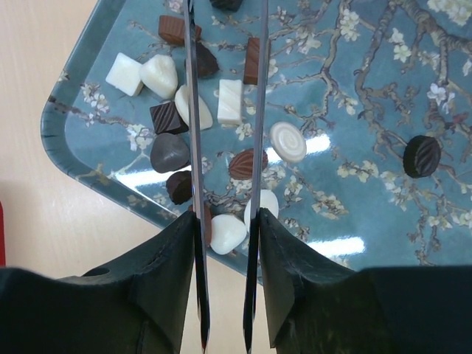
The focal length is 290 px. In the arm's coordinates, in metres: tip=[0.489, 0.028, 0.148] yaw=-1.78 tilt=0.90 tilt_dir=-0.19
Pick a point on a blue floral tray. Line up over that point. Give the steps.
Blue floral tray: at (354, 148)
Where the gripper would land: (235, 204)
Error right in the image ≈ 0.104 m
Error up in the image ≈ 0.047 m
Image right, in the arm's axes = (cos(yaw), sin(yaw)) = (cos(-1.78), sin(-1.78)) = (-0.208, -0.978)
Image up, in the arm's axes = (-sin(yaw), cos(yaw)) = (0.978, -0.208)
Move = error right × image right + error up × image up = 0.104 × (-0.208, -0.978) + 0.047 × (0.978, -0.208) = (0.024, -0.111) m
Target = tip + move = (0.489, 0.028) + (0.024, -0.111) = (0.513, -0.083) m
Length of the move = √(0.024² + (-0.111)²) = 0.114 m
Already lined up (within 0.02 m)? 0.114 ≥ 0.02, so no
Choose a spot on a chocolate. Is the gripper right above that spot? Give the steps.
Chocolate: at (231, 101)
Where the gripper would land: (235, 204)
Error right in the image ≈ -0.001 m
Error up in the image ≈ 0.085 m
Image right, in the arm's axes = (cos(yaw), sin(yaw)) = (cos(-1.78), sin(-1.78)) = (-0.208, -0.978)
Image up, in the arm's axes = (-sin(yaw), cos(yaw)) = (0.978, -0.208)
Move = error right × image right + error up × image up = -0.001 × (-0.208, -0.978) + 0.085 × (0.978, -0.208) = (0.083, -0.017) m
Target = tip + move = (0.489, 0.028) + (0.083, -0.017) = (0.572, 0.011) m
Length of the move = √(0.083² + (-0.017)²) = 0.085 m
Lined up (within 0.02 m)? 0.085 ≥ 0.02, so no
